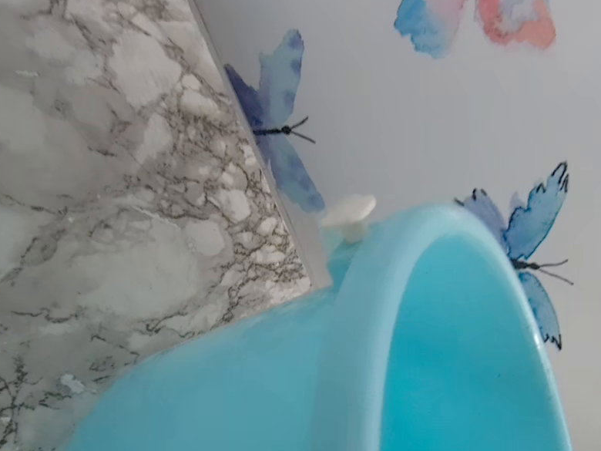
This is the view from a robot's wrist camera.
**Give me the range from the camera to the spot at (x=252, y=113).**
459 mm.

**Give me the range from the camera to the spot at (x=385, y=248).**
141 mm.

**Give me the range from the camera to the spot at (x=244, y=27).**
440 mm.

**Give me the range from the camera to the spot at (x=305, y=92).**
434 mm.

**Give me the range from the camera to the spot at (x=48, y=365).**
231 mm.

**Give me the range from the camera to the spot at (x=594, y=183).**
372 mm.

